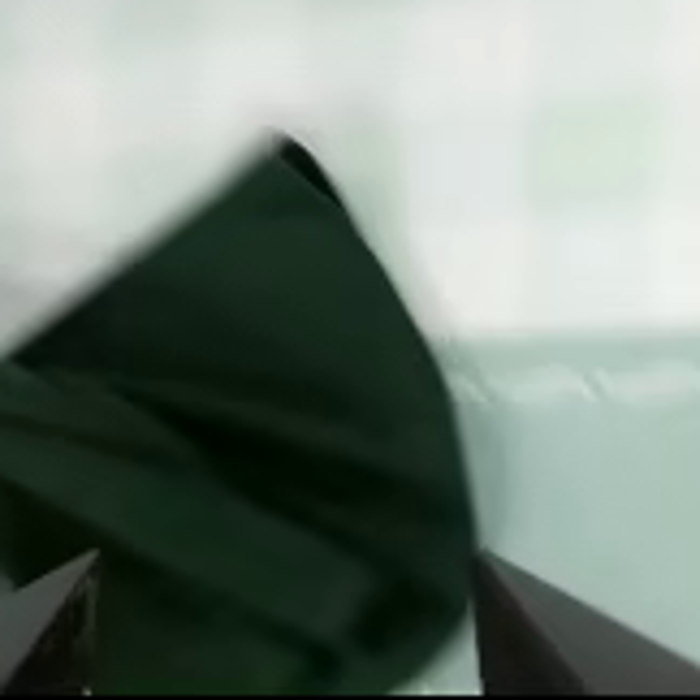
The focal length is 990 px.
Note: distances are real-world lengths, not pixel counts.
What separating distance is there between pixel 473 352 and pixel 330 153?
0.09 metres

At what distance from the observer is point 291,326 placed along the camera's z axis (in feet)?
1.18

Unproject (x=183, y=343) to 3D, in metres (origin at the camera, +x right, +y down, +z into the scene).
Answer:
(-0.062, -0.002, 0.367)

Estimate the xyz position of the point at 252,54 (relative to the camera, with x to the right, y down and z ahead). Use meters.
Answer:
(-0.036, -0.109, 0.366)

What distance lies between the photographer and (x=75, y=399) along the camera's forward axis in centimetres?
37.4

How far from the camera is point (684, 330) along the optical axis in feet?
1.06

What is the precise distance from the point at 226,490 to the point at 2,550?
3.66 inches

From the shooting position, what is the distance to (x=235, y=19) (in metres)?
0.37

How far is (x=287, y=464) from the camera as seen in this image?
1.178ft

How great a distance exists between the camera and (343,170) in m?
0.36

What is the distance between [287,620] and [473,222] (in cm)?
15.6

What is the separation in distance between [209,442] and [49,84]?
160mm

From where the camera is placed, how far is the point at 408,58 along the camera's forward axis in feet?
1.14

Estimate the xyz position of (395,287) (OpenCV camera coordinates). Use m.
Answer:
(0.016, -0.022, 0.357)

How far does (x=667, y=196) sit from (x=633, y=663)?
210 millimetres

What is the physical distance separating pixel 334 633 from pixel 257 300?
124 millimetres

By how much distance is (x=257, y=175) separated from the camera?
365 millimetres

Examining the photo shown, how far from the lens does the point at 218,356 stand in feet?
1.20
